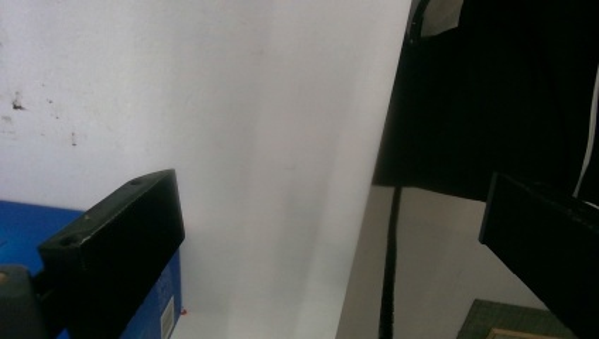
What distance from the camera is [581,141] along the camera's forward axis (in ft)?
0.968

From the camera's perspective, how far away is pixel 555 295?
0.070m

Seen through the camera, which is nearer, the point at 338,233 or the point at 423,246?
the point at 338,233

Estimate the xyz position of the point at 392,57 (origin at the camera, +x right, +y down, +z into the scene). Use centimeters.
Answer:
(6.0, -7.3, 19.9)

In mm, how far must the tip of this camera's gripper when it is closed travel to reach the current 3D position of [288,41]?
121

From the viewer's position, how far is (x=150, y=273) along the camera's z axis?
81mm

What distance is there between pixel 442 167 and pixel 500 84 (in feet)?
0.335

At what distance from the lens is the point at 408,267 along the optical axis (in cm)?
99.8

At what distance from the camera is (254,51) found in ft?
0.652

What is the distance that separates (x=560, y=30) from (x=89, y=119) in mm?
402

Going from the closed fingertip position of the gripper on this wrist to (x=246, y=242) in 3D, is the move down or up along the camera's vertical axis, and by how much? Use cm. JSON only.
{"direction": "down", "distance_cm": 5.7}

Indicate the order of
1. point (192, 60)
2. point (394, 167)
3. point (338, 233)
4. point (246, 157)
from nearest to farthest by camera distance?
point (192, 60) < point (246, 157) < point (338, 233) < point (394, 167)

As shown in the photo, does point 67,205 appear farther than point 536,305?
No

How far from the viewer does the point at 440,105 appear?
1.068ft

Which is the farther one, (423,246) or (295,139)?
(423,246)

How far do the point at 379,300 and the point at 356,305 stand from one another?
3.13 inches

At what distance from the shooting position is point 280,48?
0.198 meters

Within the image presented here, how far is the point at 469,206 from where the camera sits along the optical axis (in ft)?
2.991

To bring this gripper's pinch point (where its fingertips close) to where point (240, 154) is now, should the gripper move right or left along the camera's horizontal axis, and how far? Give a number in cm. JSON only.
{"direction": "left", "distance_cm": 5.3}

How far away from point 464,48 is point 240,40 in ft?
0.810

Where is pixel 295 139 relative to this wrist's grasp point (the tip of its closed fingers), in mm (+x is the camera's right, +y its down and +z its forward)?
(-13, -24, 107)

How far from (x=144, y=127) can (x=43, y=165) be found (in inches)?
3.46

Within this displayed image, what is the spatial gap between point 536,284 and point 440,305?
1.157 metres

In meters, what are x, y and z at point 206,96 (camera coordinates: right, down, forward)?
(-0.063, -0.050, 0.209)

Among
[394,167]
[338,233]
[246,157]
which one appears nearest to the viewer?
[246,157]

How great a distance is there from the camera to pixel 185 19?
192mm

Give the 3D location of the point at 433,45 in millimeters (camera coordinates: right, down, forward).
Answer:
(146, -136, 334)
